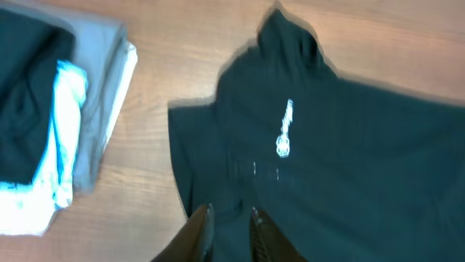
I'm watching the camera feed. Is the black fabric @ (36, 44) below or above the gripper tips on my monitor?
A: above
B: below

A

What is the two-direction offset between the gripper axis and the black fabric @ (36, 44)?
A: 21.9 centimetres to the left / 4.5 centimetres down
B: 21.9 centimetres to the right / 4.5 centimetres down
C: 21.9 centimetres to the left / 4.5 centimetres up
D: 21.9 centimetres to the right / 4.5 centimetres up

C

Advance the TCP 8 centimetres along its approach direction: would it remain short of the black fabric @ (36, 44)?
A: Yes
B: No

A

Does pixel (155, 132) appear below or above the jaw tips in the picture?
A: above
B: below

A

